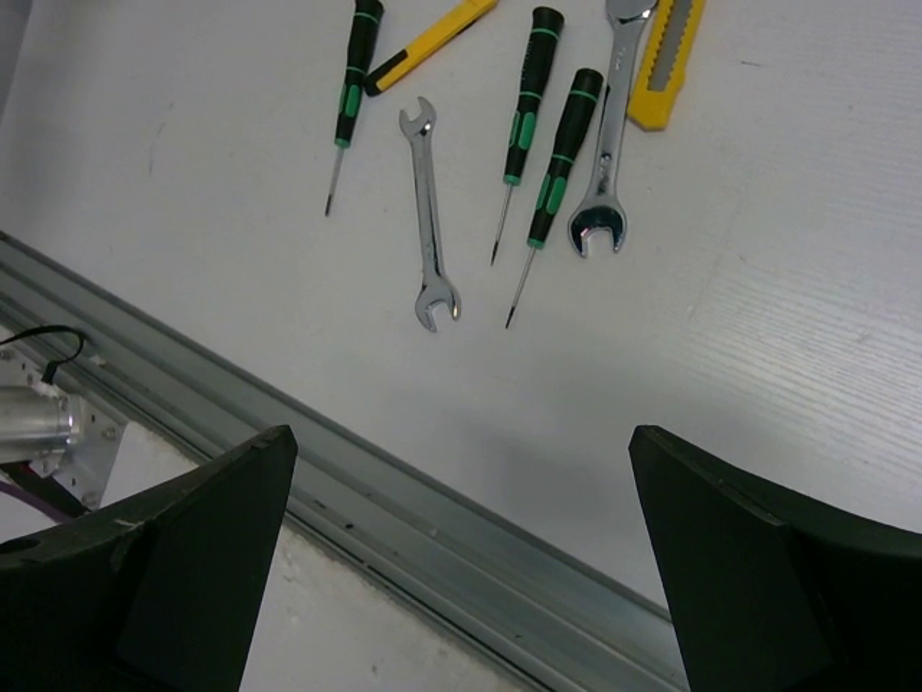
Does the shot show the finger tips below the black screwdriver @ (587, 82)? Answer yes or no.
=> yes
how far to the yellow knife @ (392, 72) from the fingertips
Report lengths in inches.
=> 12.0
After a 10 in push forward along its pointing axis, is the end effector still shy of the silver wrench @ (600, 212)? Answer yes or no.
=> no
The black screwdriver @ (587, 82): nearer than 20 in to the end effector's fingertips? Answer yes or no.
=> yes
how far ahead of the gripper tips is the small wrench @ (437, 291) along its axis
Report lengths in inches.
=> 7.1
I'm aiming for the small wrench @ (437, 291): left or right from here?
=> left
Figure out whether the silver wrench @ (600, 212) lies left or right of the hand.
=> right
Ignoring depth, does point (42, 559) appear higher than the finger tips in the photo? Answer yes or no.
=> no
